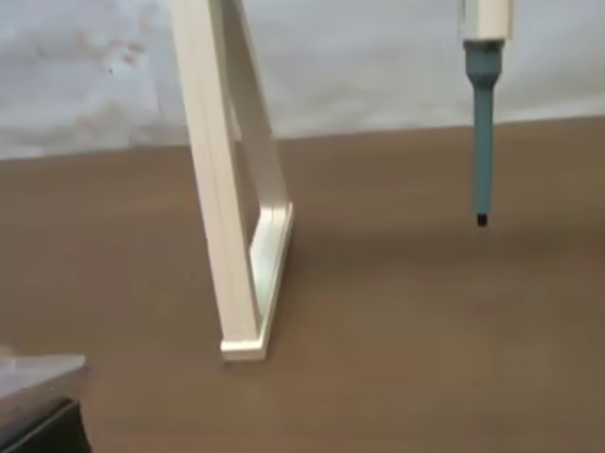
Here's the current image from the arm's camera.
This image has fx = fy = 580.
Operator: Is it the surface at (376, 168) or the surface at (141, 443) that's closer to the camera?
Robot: surface at (141, 443)
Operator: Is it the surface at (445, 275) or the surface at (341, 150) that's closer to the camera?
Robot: surface at (445, 275)
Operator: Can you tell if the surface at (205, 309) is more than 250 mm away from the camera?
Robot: Yes.
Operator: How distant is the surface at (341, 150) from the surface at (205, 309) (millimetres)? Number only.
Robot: 254
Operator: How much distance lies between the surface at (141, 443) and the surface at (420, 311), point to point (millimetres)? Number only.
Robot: 179
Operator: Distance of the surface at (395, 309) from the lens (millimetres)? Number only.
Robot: 370
